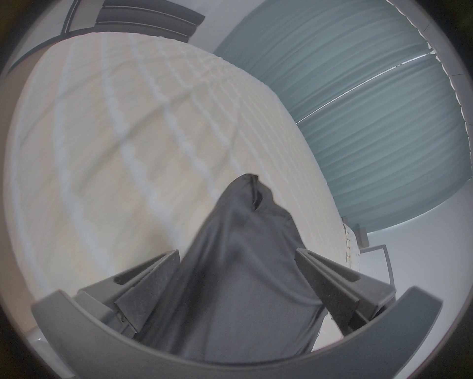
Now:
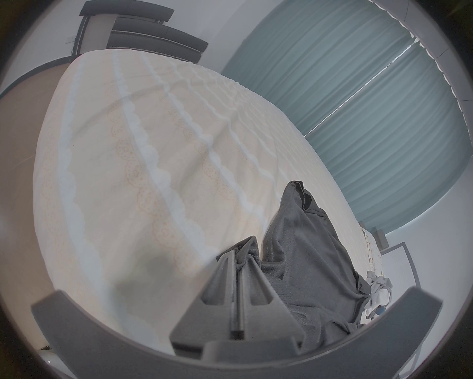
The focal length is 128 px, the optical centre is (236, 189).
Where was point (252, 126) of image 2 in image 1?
[211, 105]
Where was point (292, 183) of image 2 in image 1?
[245, 177]
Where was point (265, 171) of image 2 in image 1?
[201, 162]
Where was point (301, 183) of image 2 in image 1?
[256, 177]
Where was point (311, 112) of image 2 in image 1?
[307, 99]
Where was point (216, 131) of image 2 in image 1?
[145, 116]
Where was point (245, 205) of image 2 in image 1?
[151, 206]
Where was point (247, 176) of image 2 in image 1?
[168, 169]
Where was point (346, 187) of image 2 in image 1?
[333, 181]
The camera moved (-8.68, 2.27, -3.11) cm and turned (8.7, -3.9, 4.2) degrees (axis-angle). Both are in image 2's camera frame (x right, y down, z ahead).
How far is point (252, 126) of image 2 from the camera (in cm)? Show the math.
Same point in image 1: (211, 105)
Lens distortion: too large to triangulate
Depth by eye: about 29.6 cm
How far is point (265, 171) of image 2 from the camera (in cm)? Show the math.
Same point in image 1: (201, 162)
Lens distortion: small
Without the rotation = (201, 162) rotated by (-8.7, 3.9, -4.2) degrees = (210, 184)
Disparity in x = 210 - 265 = -55 px
Pixels from centre = 210 - 236 = -26 px
Depth = (focal length * move right - pixels from centre * move ahead) / disparity = (128 * (-8.68) - (-26) * (-3.11)) / (-55) = (-1111.04 - 80.86) / (-55) = -1191.9 / (-55) = 21.7 cm
